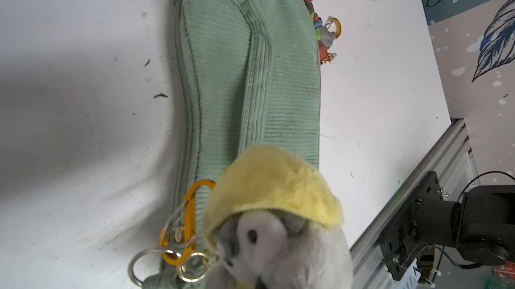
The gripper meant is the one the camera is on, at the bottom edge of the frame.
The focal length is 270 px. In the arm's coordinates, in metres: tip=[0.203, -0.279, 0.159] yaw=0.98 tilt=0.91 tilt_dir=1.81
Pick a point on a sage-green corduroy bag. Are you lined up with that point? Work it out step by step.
Sage-green corduroy bag: at (247, 55)
Going straight down, the gripper lands at: (287, 287)
Error right in the picture ≈ 0.060 m (measured parallel to the ground, though from here the point appears left of the landing spot)
Error up in the picture ≈ 0.137 m
Picture right, in the arm's axes = (cos(yaw), sin(yaw)) = (cos(0.98), sin(0.98)) = (0.557, 0.830)
Picture up, in the arm's axes = (-sin(yaw), cos(yaw)) = (-0.830, 0.557)
Move = error right × picture right + error up × picture up = 0.060 × (0.557, 0.830) + 0.137 × (-0.830, 0.557) = (-0.080, 0.126) m
Goal = tip + move = (0.203, -0.279) + (-0.080, 0.126) = (0.123, -0.153) m
Distance to move = √((-0.080)² + 0.126²) = 0.149 m
Lined up (within 0.02 m)? 0.149 ≥ 0.02, so no
